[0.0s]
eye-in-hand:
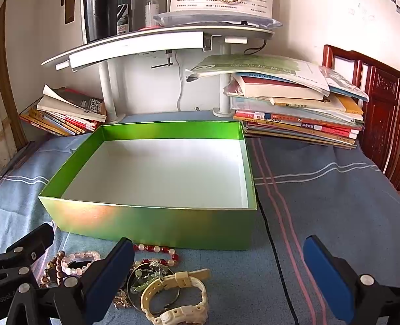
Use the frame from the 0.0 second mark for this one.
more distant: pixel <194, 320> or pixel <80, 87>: Pixel <80, 87>
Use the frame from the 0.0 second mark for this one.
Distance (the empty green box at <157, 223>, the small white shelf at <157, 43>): 26.3 cm
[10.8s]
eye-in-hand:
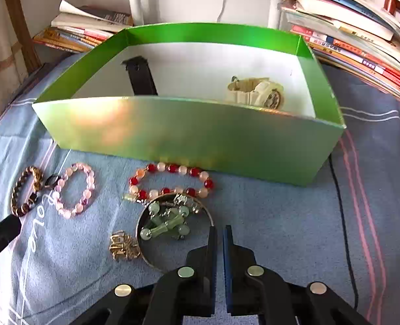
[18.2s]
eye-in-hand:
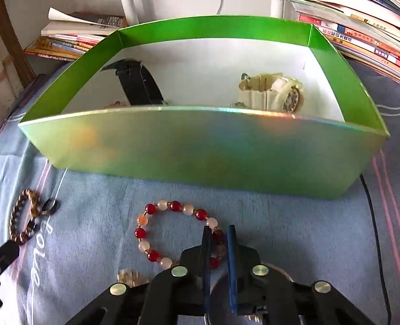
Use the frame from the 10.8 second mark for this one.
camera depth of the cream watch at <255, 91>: 18.1 cm
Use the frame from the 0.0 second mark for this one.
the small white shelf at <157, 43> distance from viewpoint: 27.5 cm
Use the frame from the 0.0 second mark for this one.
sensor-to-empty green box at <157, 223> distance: 20.0 cm
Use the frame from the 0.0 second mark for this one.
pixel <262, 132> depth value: 42.0 cm
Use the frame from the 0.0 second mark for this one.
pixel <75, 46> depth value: 49.5 cm
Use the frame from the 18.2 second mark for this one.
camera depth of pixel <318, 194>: 12.4 cm
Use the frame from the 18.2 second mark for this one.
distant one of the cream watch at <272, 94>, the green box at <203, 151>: The cream watch
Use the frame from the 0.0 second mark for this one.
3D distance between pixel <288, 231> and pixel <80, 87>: 73.1 cm
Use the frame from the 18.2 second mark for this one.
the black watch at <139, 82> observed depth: 14.6 cm
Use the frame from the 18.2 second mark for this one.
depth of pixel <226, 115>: 8.7 cm
